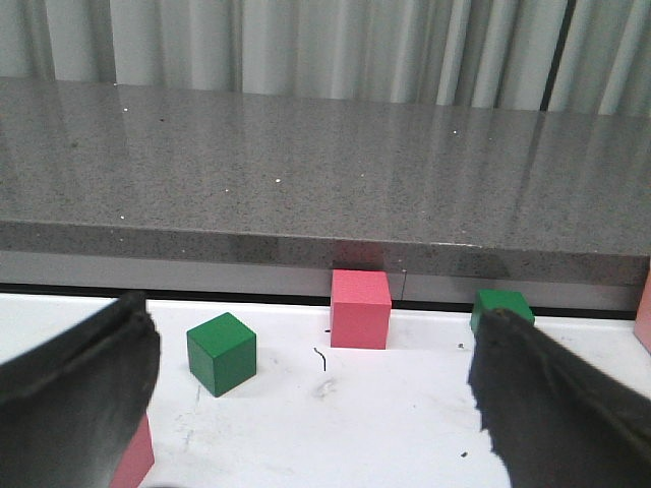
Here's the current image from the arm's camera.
How far off is the surface at (625, 450) from whoever took this picture? Report lengths in m. Return JSON.
Answer:
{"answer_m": 0.066}
The surface at (114, 297) vs the surface at (536, 389): how much deeper into the scene is the first? Report lengths in m. Return JSON.
Answer:
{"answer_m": 0.510}
whats closer to the camera the surface at (624, 23) or the surface at (165, 309)
Return JSON.
Answer:
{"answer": "surface at (165, 309)"}
